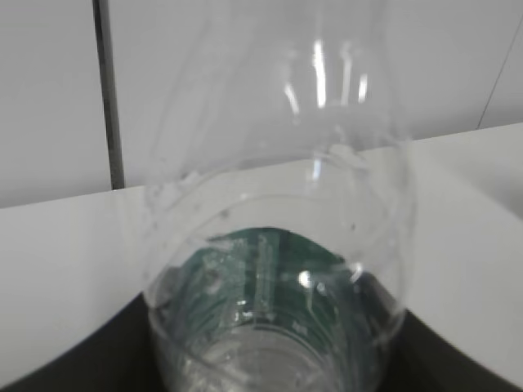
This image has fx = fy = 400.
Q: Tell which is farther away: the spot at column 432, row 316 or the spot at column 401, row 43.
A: the spot at column 401, row 43
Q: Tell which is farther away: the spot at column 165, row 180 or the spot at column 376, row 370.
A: the spot at column 165, row 180
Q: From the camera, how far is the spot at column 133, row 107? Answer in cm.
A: 26.4 cm
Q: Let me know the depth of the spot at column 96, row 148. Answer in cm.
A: 26.7 cm
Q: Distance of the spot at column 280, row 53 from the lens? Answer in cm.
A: 30.3 cm
